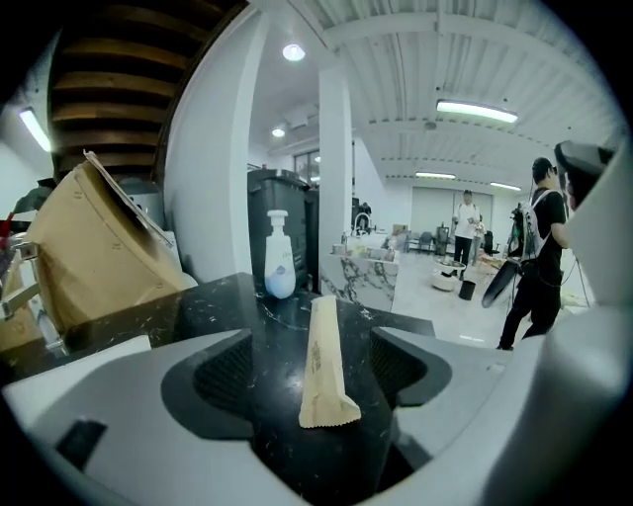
Operator: Point to a black counter.
Robot: (x=213, y=301)
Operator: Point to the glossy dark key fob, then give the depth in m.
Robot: I can't find the glossy dark key fob in this picture.
Operator: At what distance from the camera does the surface at (x=289, y=279) appear, in m?
Robot: It's roughly 0.296 m from the lens.
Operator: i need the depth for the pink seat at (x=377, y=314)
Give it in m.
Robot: I don't see the pink seat anywhere in the frame.
